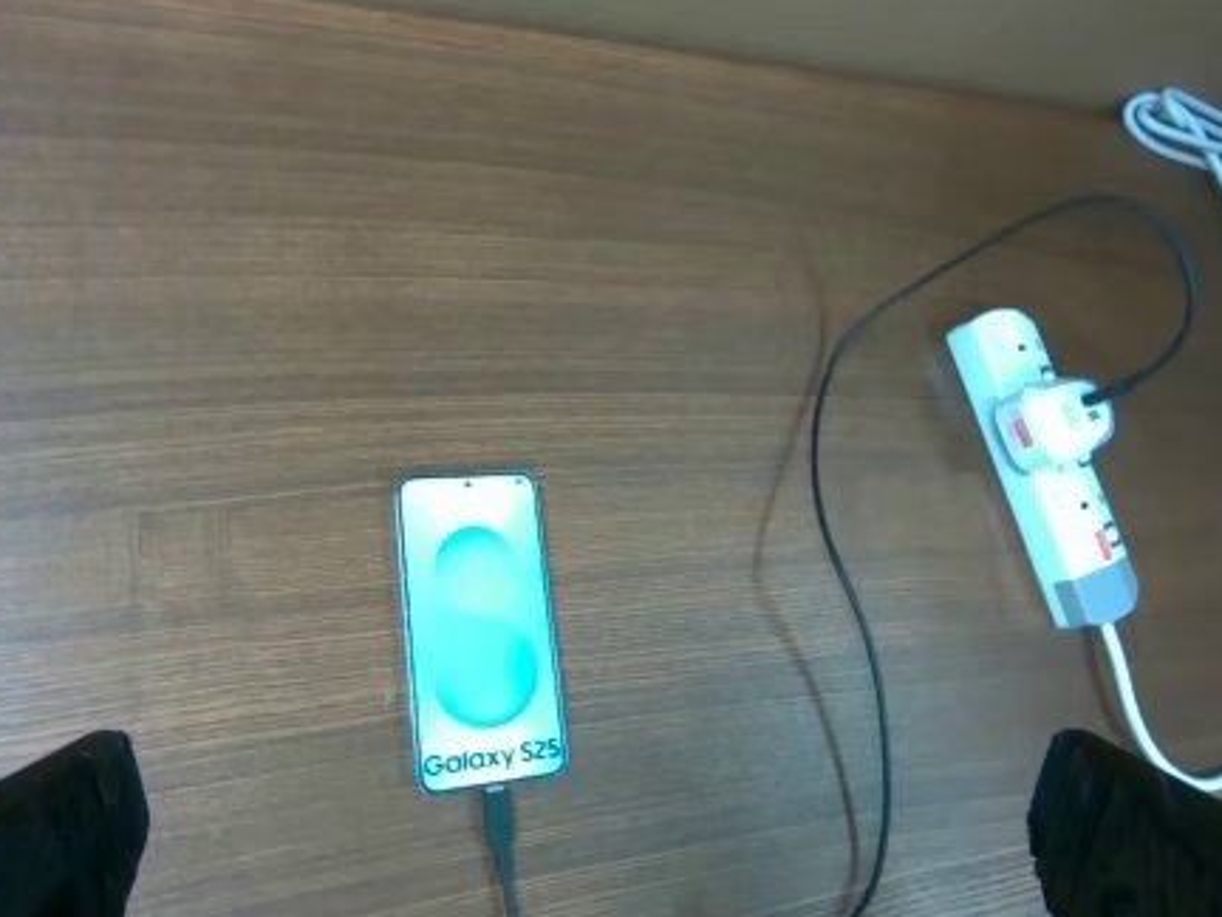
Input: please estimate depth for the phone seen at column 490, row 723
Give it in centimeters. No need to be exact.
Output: 43 cm
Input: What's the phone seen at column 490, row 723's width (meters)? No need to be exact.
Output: 0.07 m
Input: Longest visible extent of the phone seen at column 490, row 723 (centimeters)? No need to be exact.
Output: 14 cm
